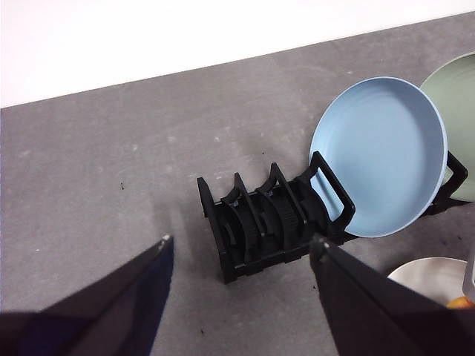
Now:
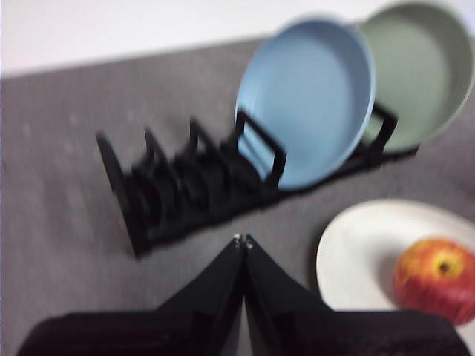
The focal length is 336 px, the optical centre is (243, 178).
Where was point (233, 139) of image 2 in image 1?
[306, 174]
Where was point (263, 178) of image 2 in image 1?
[331, 218]
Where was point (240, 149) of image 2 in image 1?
[312, 185]
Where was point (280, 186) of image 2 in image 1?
[347, 230]
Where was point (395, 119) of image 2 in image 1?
[467, 176]
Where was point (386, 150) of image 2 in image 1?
[453, 198]
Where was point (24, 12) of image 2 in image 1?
[127, 33]
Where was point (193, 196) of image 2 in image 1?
[270, 233]
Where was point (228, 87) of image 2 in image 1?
[305, 105]
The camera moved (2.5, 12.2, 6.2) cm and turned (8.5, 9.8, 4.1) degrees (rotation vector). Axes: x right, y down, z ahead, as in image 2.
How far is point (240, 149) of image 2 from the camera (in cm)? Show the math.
Match in image 1: (312, 185)
Lens distortion: small
With the camera's turn undone = (312, 185) rotated by (-8.5, -9.8, -4.1) degrees = (256, 232)
Parallax in y = 232 − 149 = 83 px
Pixels from centre = 232 − 178 = 54 px
Depth = (focal length × move down − pixels from centre × move ahead) / parallax = (336 × 12.2 − 54 × 6.2) / 83 = (4099.2 − 334.8) / 83 = 3764.4 / 83 = 45.4 cm
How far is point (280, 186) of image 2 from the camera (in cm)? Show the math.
Match in image 1: (347, 230)
Lens distortion: small
With the camera's turn undone = (347, 230) rotated by (-8.5, -9.8, -4.1) degrees = (294, 274)
Parallax in y = 274 − 186 = 88 px
Pixels from centre = 274 − 178 = 96 px
Depth = (focal length × move down − pixels from centre × move ahead) / parallax = (336 × 12.2 − 96 × 6.2) / 88 = (4099.2 − 595.2) / 88 = 3504 / 88 = 39.8 cm
